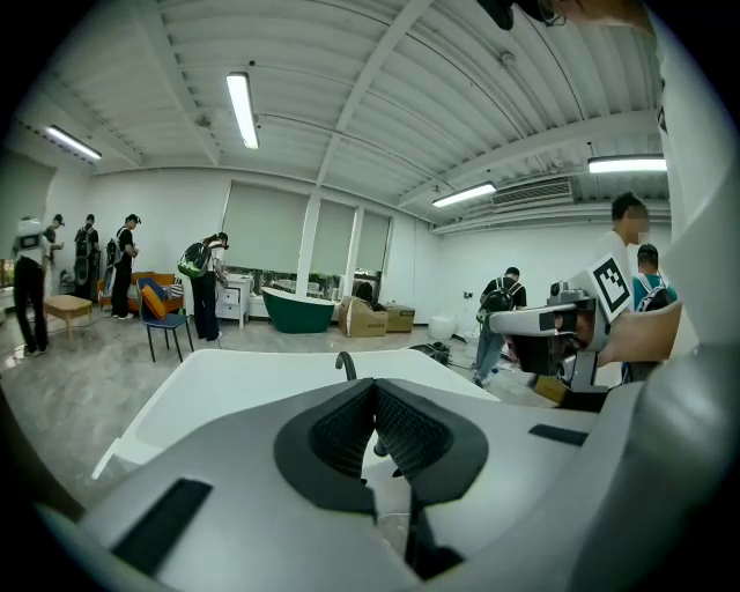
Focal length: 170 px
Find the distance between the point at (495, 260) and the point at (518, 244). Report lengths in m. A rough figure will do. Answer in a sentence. My estimate is 0.5 metres.
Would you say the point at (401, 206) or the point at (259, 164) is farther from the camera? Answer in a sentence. The point at (401, 206) is deeper.
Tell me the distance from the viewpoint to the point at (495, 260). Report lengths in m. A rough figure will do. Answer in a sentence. It's 3.0 metres away.
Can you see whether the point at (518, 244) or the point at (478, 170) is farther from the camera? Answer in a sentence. The point at (518, 244) is the more distant one.
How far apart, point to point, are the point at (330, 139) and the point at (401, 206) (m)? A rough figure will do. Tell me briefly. Estimated: 1.9 metres.
